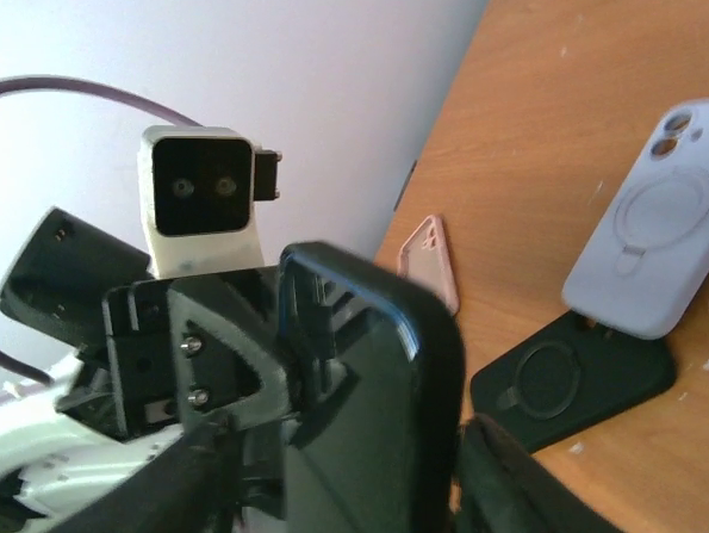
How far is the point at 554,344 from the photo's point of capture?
1.055 ft

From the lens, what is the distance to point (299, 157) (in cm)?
70.0

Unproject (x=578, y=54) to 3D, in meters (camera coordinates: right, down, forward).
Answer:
(0.209, -0.198, 0.437)

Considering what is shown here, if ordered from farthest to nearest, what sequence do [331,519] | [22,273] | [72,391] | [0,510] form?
[0,510] > [72,391] > [22,273] > [331,519]

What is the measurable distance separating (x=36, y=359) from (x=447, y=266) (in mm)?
569

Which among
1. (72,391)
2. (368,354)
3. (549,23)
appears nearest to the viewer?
(368,354)

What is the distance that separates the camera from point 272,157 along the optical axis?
8.20 inches

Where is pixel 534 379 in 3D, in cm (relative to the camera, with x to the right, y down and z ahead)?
(12.5, 7.9, 32.6)

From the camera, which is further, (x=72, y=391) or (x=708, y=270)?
(x=72, y=391)

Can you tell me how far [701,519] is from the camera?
0.730 ft

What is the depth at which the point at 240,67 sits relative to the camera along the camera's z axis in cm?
65.0

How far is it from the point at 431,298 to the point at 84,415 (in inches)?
12.29

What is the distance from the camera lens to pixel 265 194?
21.2 cm

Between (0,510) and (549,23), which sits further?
(549,23)

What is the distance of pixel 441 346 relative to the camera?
0.085 m

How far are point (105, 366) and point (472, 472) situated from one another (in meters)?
0.264

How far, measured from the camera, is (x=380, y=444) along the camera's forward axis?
0.098 meters

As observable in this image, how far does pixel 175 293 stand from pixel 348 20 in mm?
631

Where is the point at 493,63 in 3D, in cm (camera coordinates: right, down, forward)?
(17.2, -25.0, 57.9)

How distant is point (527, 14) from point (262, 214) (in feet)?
1.413

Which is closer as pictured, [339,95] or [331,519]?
[331,519]

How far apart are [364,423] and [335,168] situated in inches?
25.33

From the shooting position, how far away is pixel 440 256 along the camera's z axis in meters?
0.500
